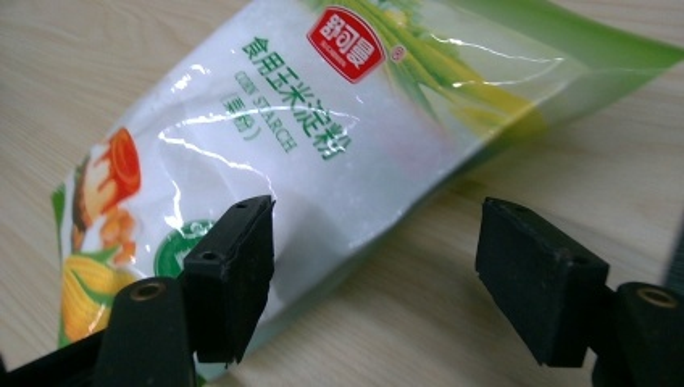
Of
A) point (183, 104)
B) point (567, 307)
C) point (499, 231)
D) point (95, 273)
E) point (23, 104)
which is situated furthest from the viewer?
point (23, 104)

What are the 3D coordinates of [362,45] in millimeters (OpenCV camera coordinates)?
(7, -51, 120)

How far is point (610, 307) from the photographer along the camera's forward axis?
0.206ft

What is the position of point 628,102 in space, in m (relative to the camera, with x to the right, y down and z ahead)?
(0.100, -0.032, 0.120)

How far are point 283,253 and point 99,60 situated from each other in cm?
21.0

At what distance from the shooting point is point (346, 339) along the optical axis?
124mm

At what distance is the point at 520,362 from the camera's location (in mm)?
106

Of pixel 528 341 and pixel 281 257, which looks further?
pixel 281 257

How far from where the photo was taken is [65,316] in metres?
0.109

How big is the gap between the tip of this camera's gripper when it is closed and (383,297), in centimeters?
3.2

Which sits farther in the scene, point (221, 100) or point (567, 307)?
point (221, 100)

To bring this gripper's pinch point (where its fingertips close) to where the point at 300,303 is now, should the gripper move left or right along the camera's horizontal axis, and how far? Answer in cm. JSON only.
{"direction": "left", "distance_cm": 2.1}

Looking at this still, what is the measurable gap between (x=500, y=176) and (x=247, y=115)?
0.303ft

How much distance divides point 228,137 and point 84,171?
0.198 feet

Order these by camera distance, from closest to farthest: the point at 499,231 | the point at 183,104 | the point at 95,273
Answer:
the point at 499,231
the point at 95,273
the point at 183,104

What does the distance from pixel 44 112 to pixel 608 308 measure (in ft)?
0.992

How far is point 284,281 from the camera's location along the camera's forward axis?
107 mm

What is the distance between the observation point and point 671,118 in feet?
0.375

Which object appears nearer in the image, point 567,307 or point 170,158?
point 567,307

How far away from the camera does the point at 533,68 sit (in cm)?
10.1

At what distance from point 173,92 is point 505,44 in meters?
0.120

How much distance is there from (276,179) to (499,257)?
0.068 meters

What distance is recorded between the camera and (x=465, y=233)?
0.123 metres

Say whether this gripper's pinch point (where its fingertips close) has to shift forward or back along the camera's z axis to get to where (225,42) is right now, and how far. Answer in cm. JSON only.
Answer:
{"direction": "forward", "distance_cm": 3.3}

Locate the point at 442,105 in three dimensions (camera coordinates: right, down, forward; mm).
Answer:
(31, -27, 107)

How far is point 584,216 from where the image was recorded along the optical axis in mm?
113

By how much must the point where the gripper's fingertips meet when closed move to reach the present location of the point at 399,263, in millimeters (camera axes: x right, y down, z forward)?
(12, 17, 15)
